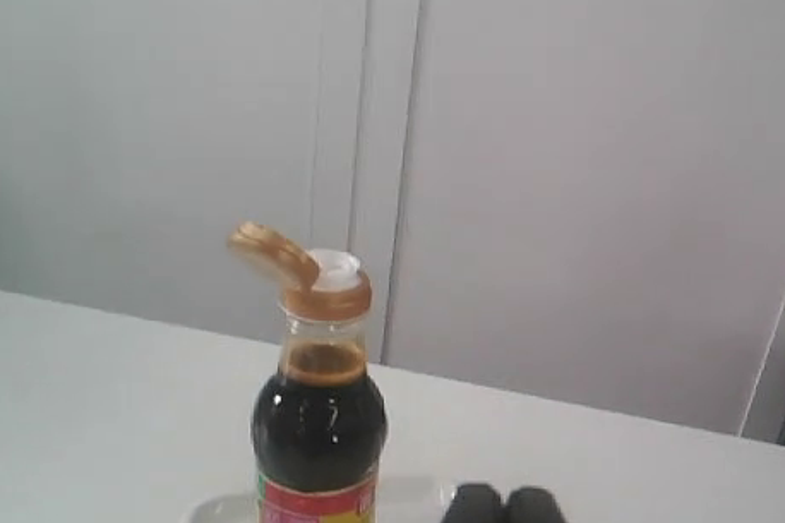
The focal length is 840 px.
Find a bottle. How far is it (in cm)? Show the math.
Location: (321, 420)
Opposite edges: (257, 455), (381, 448)
Size in pixels = √((381 - 257)² + (455 - 448)²) = 124 px
Actual size ≈ 5.8 cm
Distance = focal length · actual size / size in pixels = 840 · 5.8 / 124 = 39.3 cm
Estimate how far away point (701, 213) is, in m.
1.096
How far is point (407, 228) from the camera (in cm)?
116.2
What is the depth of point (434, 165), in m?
1.117
